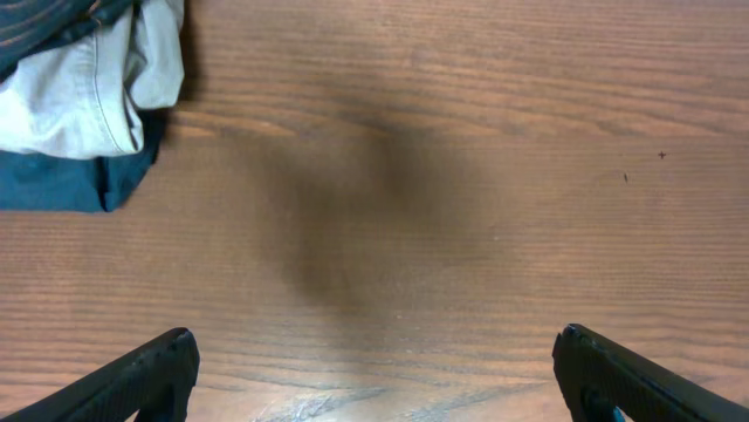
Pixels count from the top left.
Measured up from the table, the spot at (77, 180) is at 2.6 cm.
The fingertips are 16.5 cm off the table.
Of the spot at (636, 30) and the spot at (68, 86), the spot at (636, 30) is lower.
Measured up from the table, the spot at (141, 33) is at 4.5 cm.
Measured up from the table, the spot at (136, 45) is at 4.7 cm.
